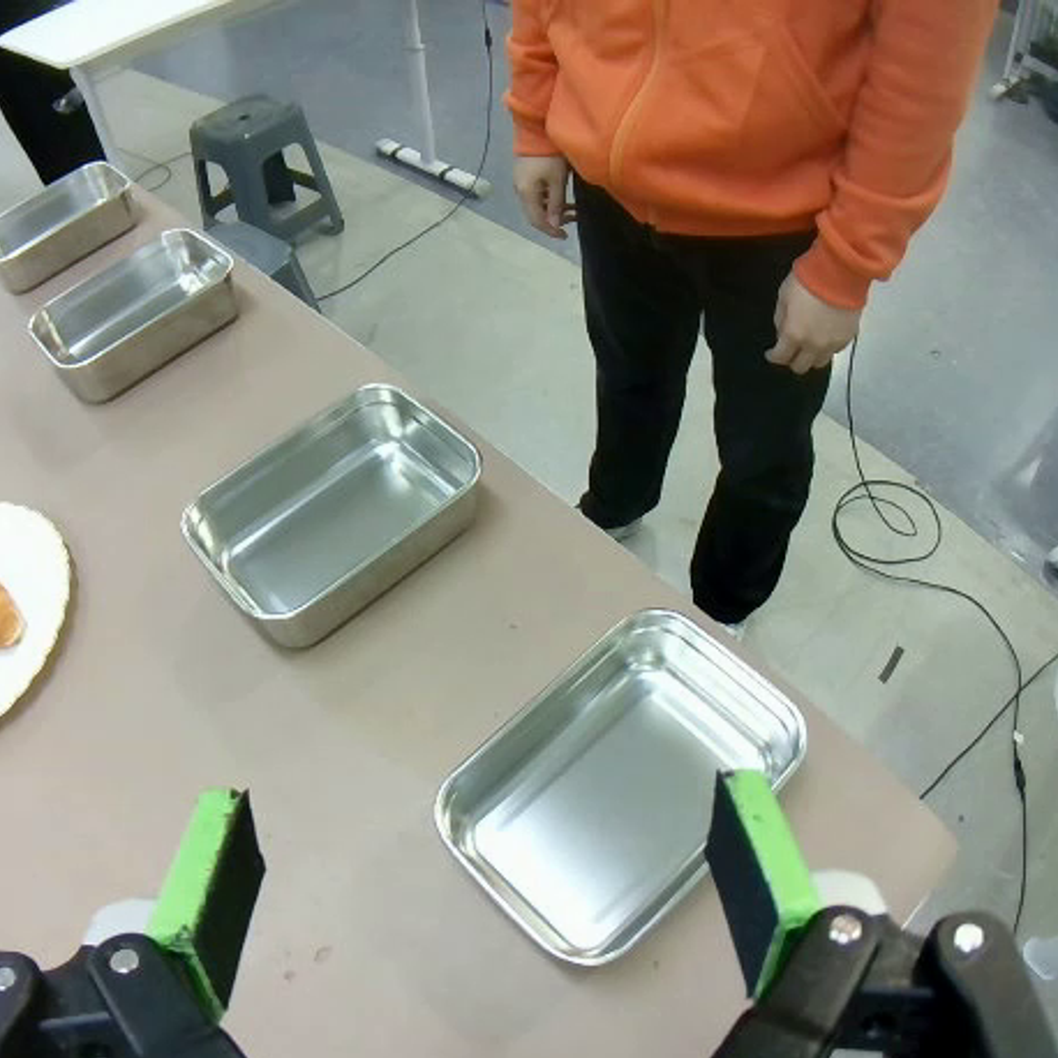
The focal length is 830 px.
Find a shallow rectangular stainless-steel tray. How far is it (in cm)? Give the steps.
Pixel: (580, 814)
Edge pixels: (499, 903), (741, 662)
Size in pixels = sqrt((741 - 499)**2 + (903 - 662)**2) = 342 px
Real size ~ 18.4 cm
Depth = focal length * real size / size in pixels = 830 * 18.4 / 342 = 44.7 cm
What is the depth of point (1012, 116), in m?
2.411
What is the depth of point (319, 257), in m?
2.213
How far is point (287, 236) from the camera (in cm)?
222.5
